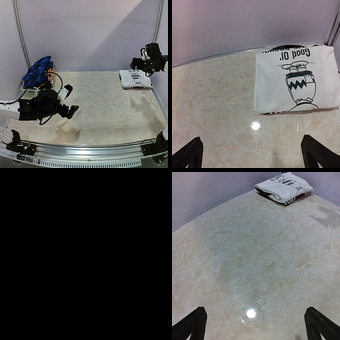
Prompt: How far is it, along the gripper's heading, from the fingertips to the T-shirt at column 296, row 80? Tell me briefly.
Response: Approximately 8.8 in.

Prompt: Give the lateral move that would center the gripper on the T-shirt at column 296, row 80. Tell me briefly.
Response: That's 4.9 in to the right.

